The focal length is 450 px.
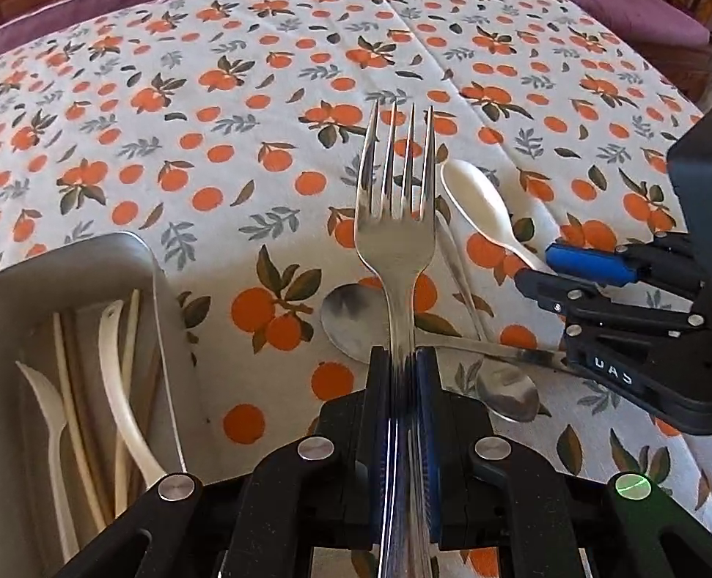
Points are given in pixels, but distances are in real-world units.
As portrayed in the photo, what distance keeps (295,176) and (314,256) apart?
6.8cm

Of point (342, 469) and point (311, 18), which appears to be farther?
point (311, 18)

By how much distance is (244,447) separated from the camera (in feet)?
0.672

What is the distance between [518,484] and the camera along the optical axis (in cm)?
7.0

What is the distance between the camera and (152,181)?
0.296 metres

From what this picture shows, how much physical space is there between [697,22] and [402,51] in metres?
1.042

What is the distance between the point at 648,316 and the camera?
163mm

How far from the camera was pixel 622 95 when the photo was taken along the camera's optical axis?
1.228 feet

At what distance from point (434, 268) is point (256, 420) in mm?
131

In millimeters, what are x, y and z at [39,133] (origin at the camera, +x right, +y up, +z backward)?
(-307, 137, -334)

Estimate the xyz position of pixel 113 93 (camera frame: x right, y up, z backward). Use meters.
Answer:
(-0.241, 0.181, -0.362)

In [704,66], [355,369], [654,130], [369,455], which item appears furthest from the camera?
[704,66]

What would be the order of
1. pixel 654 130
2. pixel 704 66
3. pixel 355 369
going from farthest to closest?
1. pixel 704 66
2. pixel 654 130
3. pixel 355 369

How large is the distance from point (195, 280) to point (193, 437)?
10.9cm

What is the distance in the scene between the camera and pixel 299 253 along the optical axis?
265 mm

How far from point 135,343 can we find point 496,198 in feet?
0.774

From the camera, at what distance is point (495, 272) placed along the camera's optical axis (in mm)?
258

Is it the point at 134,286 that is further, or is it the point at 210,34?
the point at 210,34

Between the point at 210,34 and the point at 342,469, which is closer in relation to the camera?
the point at 342,469

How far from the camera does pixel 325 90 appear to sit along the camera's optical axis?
35.4cm

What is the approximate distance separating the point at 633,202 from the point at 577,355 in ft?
0.623

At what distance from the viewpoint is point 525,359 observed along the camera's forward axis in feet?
0.746

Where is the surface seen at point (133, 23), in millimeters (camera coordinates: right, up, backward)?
(-294, 325, -450)
